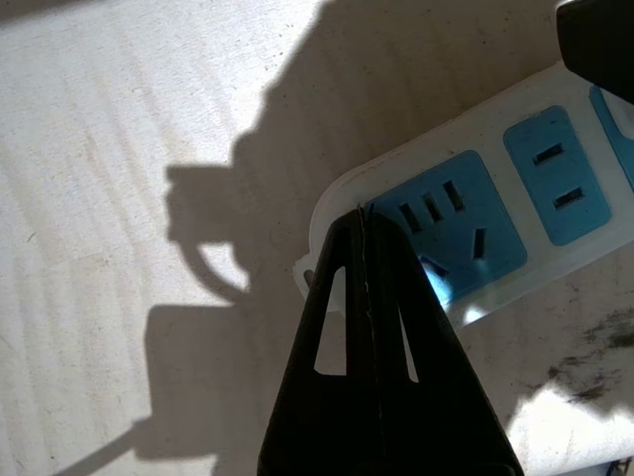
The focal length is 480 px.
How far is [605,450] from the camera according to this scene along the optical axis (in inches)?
6.57

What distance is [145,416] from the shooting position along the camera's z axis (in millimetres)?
174

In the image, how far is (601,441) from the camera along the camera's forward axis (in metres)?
0.166

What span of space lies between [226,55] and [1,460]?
0.170 m

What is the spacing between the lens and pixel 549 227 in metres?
0.132

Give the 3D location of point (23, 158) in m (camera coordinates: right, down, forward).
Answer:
(-0.096, -0.026, 0.159)

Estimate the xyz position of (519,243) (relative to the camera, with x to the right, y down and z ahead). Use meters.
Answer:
(0.057, 0.002, 0.133)

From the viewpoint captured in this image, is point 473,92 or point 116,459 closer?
point 473,92

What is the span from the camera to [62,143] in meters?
0.157

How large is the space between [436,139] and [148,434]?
5.66 inches

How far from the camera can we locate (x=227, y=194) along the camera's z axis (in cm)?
15.7

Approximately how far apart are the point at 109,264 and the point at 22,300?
35 millimetres

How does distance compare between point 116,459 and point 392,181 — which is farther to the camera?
point 116,459

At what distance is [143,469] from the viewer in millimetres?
179

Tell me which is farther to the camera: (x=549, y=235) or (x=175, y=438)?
(x=175, y=438)

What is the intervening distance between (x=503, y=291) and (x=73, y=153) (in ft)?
0.461

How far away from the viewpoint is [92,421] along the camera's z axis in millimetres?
177
